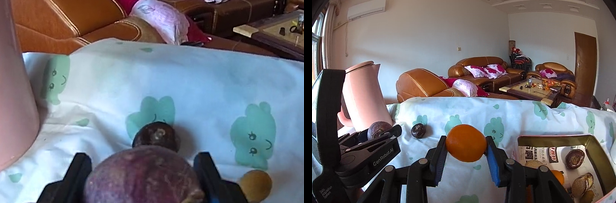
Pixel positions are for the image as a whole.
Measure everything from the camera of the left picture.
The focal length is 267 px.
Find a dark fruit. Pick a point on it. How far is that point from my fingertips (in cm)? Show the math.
Where the fingertips would meet: at (141, 161), depth ≈ 13.1 cm
Dark fruit: at (156, 136), depth ≈ 21.9 cm
Forward = object depth - fingertip depth = 21.9 - 13.1 = 8.8 cm
Right of the fingertips ≈ 1.3 cm
Down from the fingertips ≈ 0.2 cm
Total distance = √(forward² + right² + down²) = √(8.8² + 1.3² + 0.2²) = 8.9 cm
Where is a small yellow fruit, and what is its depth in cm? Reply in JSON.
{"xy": [255, 185], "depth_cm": 17.5}
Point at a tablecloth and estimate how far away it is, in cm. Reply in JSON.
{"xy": [280, 99], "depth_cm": 22.9}
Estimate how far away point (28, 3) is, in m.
1.09
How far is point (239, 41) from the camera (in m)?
1.56
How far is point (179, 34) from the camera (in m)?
1.25
